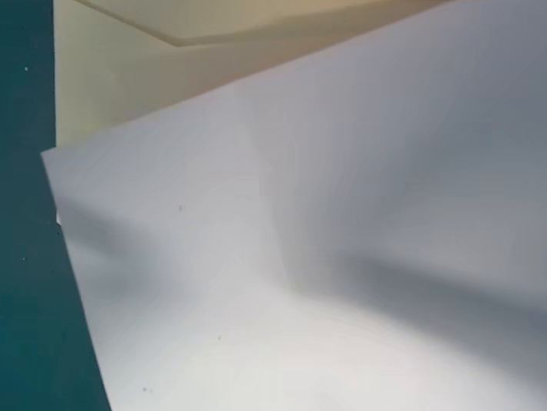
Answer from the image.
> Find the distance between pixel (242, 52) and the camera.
Its depth is about 137 millimeters.
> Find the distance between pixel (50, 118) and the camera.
Its depth is about 264 millimeters.
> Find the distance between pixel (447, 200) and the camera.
Its depth is about 99 millimeters.
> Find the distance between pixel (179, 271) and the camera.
Its depth is about 179 millimeters.
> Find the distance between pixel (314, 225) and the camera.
Its depth is about 127 millimeters.
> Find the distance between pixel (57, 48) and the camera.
Its depth is about 242 millimeters.
